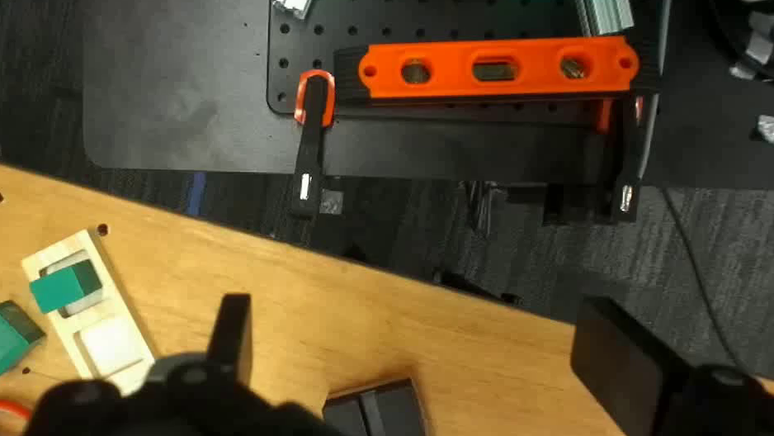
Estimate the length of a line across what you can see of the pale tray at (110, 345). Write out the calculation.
Physical size ≈ 5.6 cm
Opposite edges: (57, 336), (124, 302)
Size in pixels = √((124 − 57)² + (336 − 302)²) = 75 px
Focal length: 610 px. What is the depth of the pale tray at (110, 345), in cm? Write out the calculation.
Distance = focal length × physical size ÷ size in pixels = 610 × 5.6 ÷ 75 = 45.5 cm
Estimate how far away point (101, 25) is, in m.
0.452
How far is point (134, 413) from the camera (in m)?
0.111
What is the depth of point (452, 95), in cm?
41.8
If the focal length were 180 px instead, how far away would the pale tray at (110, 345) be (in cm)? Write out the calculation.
Distance = focal length × physical size ÷ size in pixels = 180 × 5.6 ÷ 75 = 13.4 cm
